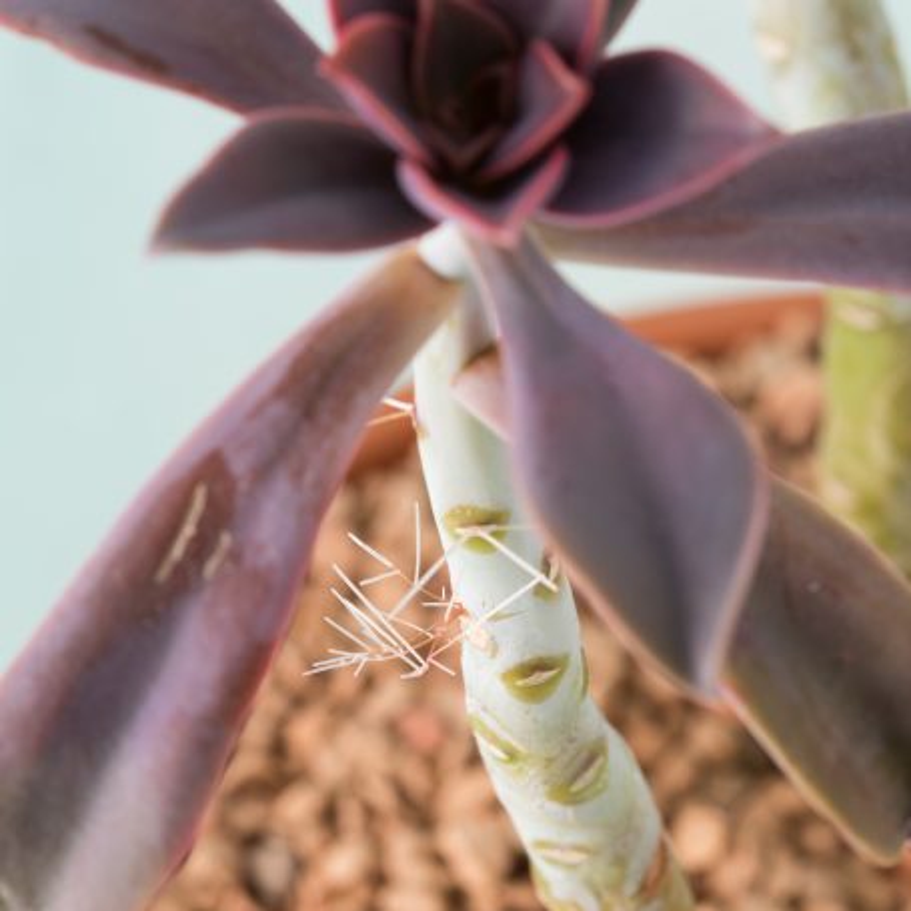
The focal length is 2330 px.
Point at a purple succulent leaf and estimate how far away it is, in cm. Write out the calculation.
Pixel: (627, 467)
Opposite edges: (511, 251), (719, 671)
Size in pixels = √((719 - 511)² + (671 - 251)²) = 469 px
Real size ≈ 6.5 cm
Depth = focal length · real size / size in pixels = 2330 · 6.5 / 469 = 32.3 cm
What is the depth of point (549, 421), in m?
0.327
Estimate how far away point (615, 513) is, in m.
0.320
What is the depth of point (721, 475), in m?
0.320
